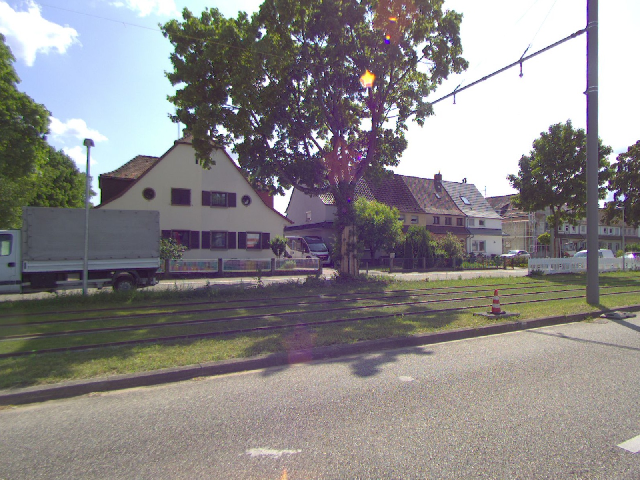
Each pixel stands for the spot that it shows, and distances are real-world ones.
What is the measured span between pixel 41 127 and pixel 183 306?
7.49 m

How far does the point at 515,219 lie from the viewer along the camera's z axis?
5341cm

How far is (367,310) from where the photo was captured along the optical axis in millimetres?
9651

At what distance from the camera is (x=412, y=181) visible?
47.5 metres

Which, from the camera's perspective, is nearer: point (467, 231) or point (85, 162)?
point (85, 162)

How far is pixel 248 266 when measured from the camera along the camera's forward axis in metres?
23.6

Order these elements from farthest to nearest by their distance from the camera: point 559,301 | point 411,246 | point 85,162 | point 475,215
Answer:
1. point 475,215
2. point 411,246
3. point 85,162
4. point 559,301

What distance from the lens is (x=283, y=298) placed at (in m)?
12.1

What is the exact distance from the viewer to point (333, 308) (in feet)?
32.5

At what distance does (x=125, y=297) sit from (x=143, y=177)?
1681 centimetres

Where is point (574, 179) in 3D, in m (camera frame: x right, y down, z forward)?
(15.63, -3.56, 23.55)

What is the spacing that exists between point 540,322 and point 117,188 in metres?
26.8

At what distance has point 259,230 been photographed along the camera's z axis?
1193 inches

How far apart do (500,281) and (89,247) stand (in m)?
16.6

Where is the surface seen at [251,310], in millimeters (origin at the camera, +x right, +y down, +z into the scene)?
(-1669, 1666, 9778)

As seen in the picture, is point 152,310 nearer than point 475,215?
Yes

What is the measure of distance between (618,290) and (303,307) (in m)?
12.0

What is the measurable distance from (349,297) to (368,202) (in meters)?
25.0

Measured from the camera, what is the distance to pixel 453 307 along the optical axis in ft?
32.3

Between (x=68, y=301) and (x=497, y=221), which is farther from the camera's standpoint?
(x=497, y=221)

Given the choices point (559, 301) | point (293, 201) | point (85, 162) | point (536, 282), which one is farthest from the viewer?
point (293, 201)

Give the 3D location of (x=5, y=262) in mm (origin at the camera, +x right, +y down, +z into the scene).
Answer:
(-9213, 638, 11952)

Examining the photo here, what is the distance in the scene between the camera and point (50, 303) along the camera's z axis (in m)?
10.7
